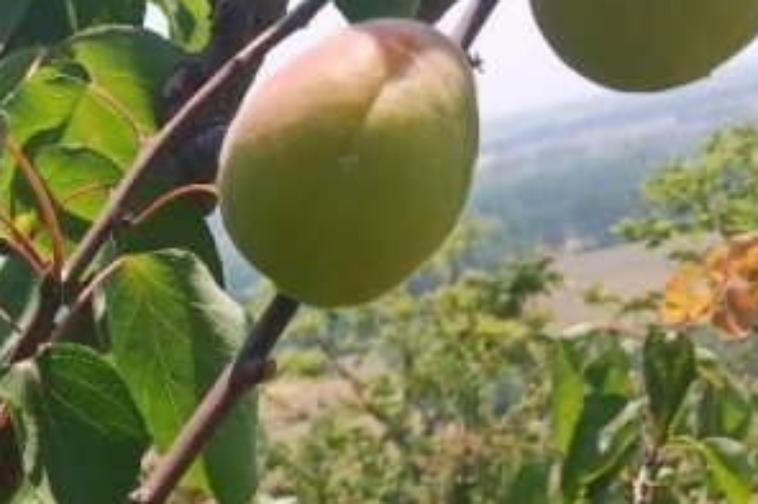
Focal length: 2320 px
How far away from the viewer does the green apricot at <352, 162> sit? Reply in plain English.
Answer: It's about 363 mm away.
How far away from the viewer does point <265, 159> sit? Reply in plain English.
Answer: It's about 370 mm away.
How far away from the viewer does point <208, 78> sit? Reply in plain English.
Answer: It's about 487 mm away.
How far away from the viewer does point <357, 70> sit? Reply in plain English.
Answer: It's about 364 mm away.
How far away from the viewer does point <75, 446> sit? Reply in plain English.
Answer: It's about 403 mm away.
